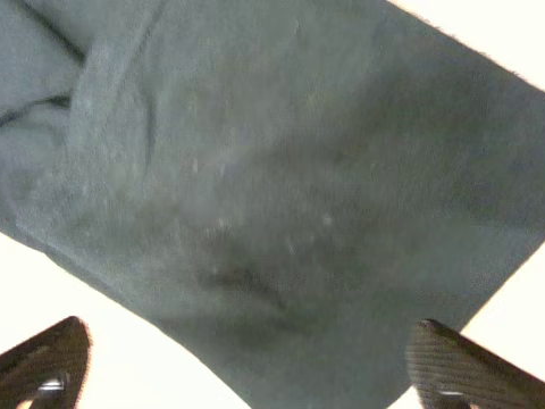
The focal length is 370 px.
- remaining stroke from the gripper tips to the black fabric near (299,177) (centimeters): 9.4
- offset from gripper axis to the black fabric near (299,177) (centimeters; use signs: + is right and down): [2.4, -0.9]
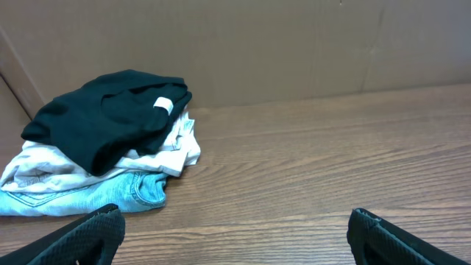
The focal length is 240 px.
- remaining stroke from the gripper tips to the fabric near (133,191) (centimeters): 17.7
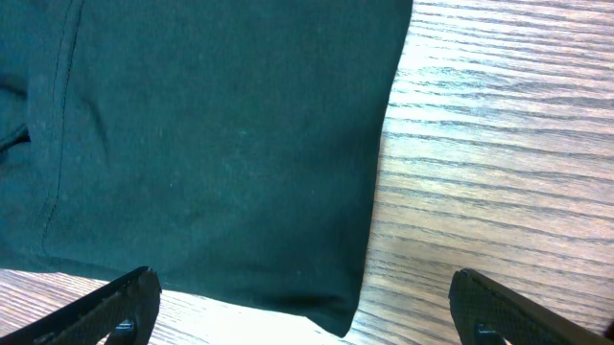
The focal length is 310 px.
- remaining stroke from the gripper tips to the black fabric near (199,106) (centimeters): 11.6
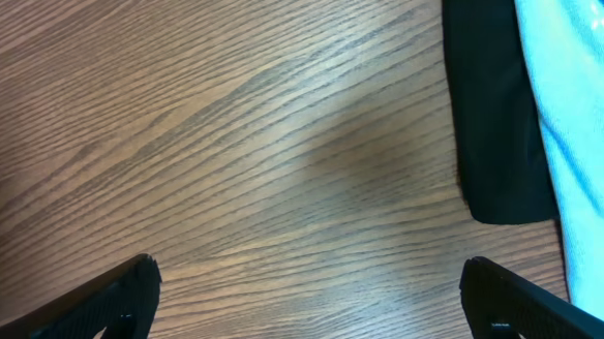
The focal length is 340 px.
- remaining stroke from the gripper tips to the fabric near (579,6) (centimeters): 14.7
